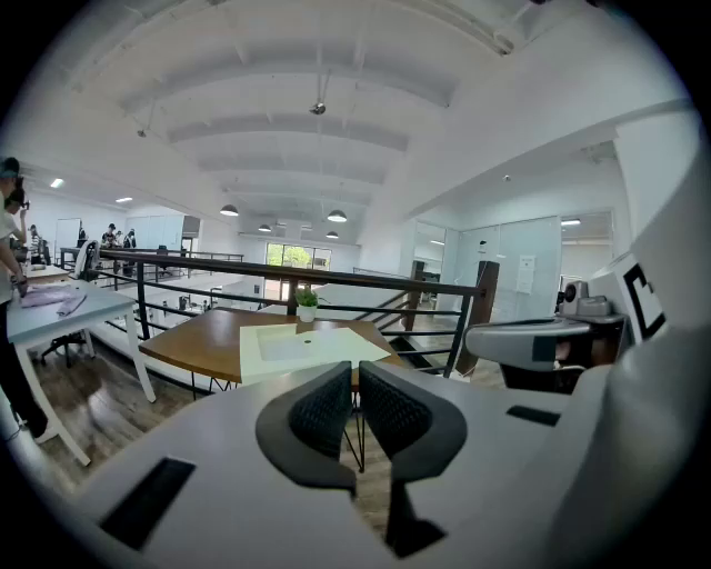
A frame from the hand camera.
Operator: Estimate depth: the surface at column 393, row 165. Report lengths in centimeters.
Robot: 342.0 centimeters
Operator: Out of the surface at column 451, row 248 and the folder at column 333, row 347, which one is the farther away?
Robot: the surface at column 451, row 248
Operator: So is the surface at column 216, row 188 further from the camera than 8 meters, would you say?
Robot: no
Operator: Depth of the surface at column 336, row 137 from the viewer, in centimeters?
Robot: 269.8 centimeters
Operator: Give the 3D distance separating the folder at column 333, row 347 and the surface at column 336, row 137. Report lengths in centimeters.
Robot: 374.6 centimeters
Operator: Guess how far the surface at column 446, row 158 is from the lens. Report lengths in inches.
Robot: 71.5 inches
